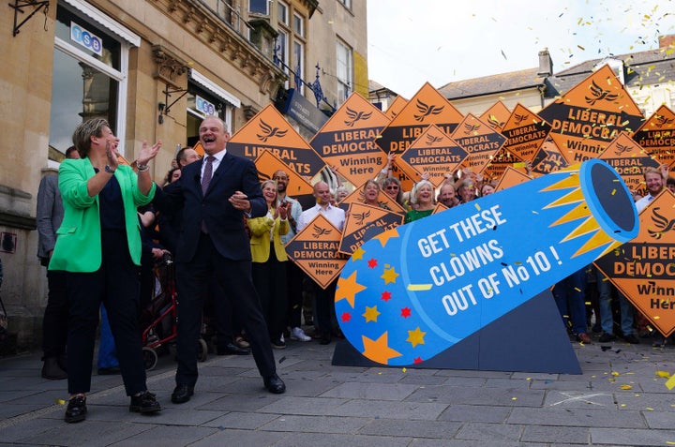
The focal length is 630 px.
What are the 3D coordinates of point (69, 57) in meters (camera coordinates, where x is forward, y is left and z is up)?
(9.72, 4.10, 2.54)

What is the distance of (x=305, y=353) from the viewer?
267 inches

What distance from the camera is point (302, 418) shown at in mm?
3766

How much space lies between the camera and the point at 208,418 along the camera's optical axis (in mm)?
3846

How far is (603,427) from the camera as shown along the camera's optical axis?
3365 millimetres

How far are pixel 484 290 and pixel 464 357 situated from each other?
0.59 m

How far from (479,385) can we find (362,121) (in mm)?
5345

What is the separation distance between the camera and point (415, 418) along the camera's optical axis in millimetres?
3686

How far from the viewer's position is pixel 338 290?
589 centimetres

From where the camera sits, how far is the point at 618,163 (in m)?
8.50

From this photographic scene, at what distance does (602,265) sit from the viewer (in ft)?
23.9

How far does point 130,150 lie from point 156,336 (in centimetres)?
535

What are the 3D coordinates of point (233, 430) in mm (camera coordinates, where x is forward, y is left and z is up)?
(3521, 576, -1151)

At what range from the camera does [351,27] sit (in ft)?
79.6

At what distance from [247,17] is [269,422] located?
1384 centimetres

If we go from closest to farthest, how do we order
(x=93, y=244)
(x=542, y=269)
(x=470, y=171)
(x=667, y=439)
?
1. (x=667, y=439)
2. (x=93, y=244)
3. (x=542, y=269)
4. (x=470, y=171)

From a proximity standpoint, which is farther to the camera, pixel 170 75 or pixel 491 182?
pixel 170 75

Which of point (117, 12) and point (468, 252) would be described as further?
point (117, 12)

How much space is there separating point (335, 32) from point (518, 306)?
1935 cm

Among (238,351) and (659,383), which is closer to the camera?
(659,383)

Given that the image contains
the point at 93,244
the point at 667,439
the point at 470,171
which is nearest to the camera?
the point at 667,439

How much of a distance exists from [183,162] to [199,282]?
7.39 ft

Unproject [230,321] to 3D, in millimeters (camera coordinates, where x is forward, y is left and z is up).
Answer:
(6844, 1159, -1063)
